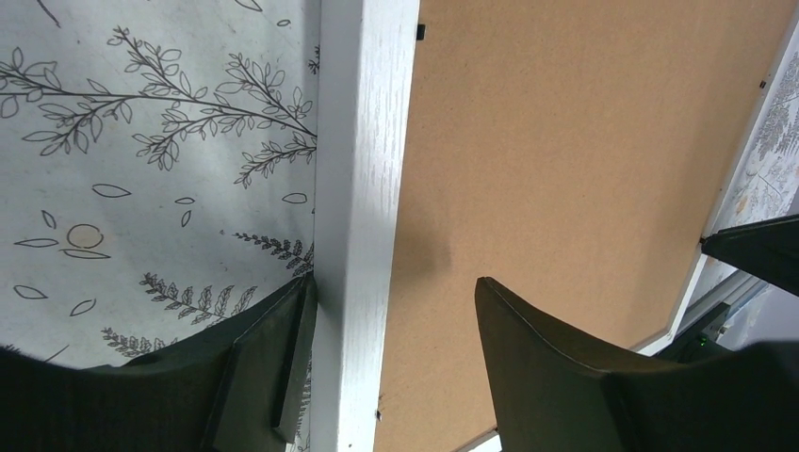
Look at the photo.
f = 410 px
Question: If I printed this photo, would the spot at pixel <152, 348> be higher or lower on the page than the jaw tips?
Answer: Lower

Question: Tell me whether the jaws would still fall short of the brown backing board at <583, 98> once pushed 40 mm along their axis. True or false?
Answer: True

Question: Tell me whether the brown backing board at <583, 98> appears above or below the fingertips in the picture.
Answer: Above

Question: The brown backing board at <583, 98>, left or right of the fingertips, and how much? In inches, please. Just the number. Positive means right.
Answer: 3.4

